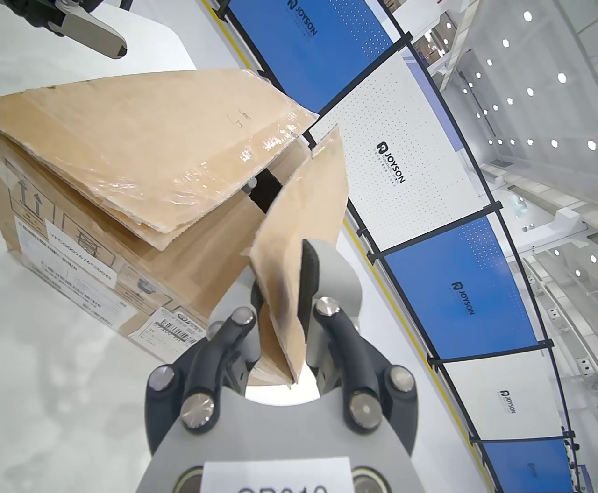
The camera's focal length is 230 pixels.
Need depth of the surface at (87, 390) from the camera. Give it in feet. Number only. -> 0.7
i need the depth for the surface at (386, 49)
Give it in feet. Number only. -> 5.4
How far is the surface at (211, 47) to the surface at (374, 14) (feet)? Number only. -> 4.3
